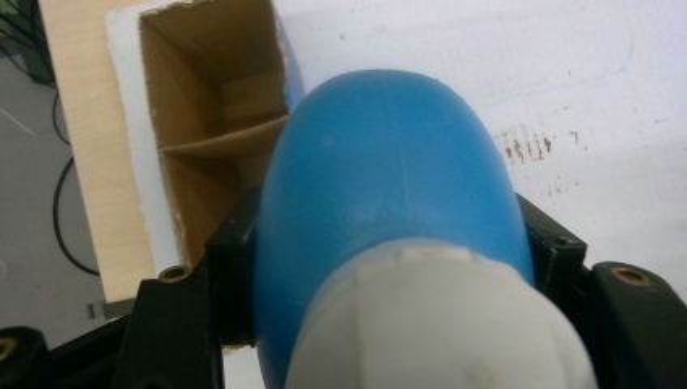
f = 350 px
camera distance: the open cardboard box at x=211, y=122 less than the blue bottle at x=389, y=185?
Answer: No.
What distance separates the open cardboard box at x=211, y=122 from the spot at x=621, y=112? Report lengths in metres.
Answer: 0.456 m.
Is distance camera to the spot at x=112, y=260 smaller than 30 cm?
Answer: No.
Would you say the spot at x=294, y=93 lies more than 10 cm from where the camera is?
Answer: Yes.
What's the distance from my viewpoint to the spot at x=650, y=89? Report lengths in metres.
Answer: 0.397 m.
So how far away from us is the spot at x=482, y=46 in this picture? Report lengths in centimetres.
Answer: 40.2 cm.
